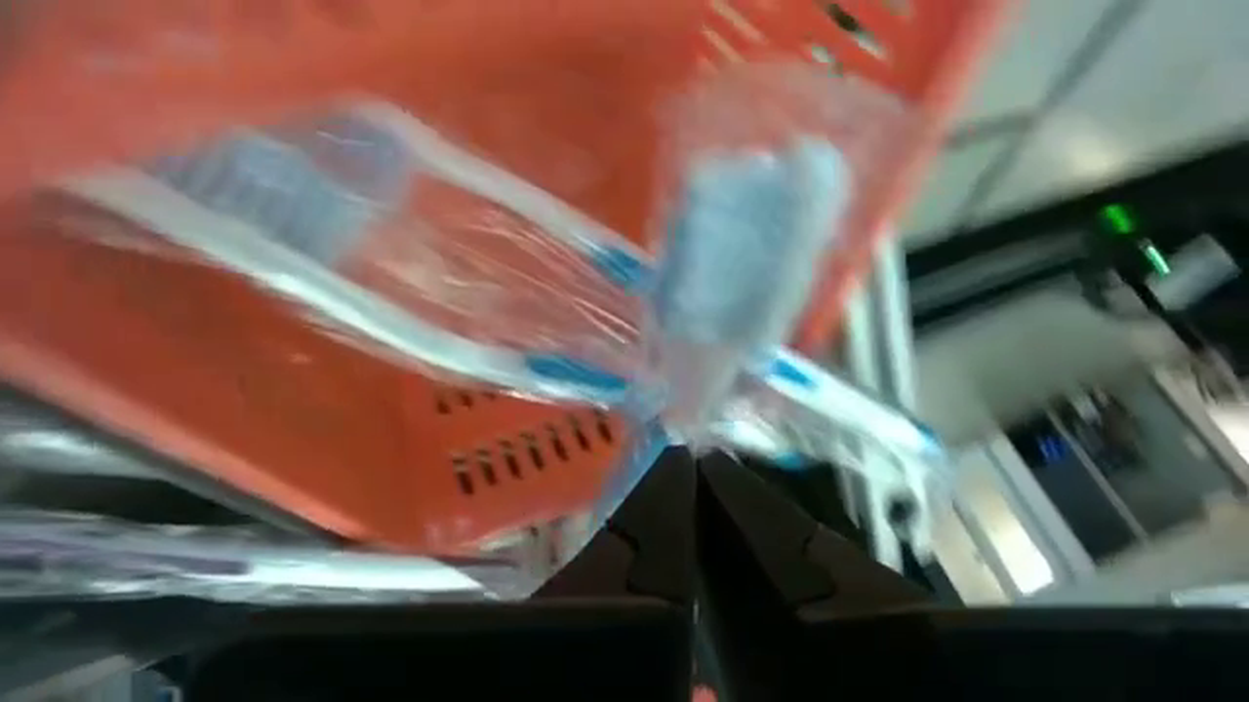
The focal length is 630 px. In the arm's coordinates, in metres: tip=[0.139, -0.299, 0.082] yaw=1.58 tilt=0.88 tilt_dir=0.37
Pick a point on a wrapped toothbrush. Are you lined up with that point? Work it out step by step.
Wrapped toothbrush: pixel (588, 322)
Spot straight below the gripper: (642, 370)
Error right in the picture ~ -0.005 m
Error up in the picture ~ 0.001 m
Picture right, in the arm's axes = (cos(yaw), sin(yaw)) = (cos(1.58), sin(1.58)) = (-0.009, 1.000)
Picture up, in the arm's axes = (-sin(yaw), cos(yaw)) = (-1.000, -0.009)
Move = error right * picture right + error up * picture up = -0.005 * (-0.009, 1.000) + 0.001 * (-1.000, -0.009) = (-0.001, -0.005) m
Goal = tip + move = (0.139, -0.299) + (-0.001, -0.005) = (0.138, -0.304) m
Length of the move = sqrt((-0.001)**2 + (-0.005)**2) = 0.005 m
Lined up (within 0.02 m)? 0.005 < 0.02, so yes
